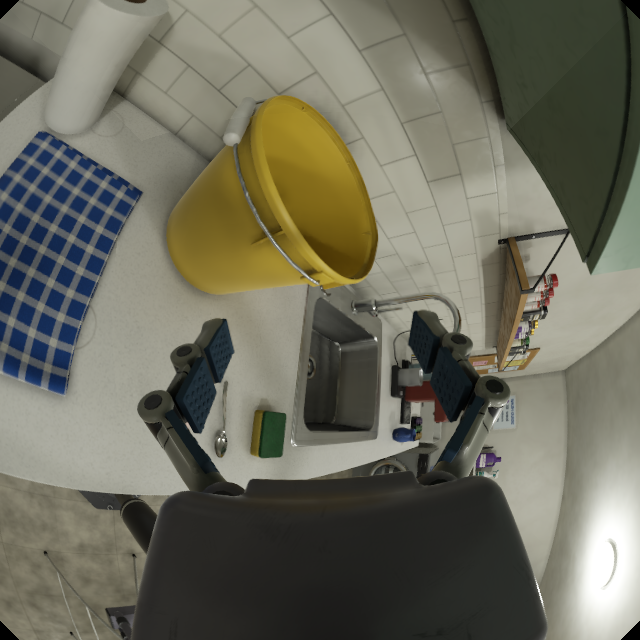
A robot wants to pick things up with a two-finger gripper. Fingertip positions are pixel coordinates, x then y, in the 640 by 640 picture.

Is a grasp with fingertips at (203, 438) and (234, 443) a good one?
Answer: Yes

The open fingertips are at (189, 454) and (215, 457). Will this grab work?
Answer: No

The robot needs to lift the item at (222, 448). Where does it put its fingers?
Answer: [[208, 439], [230, 444]]

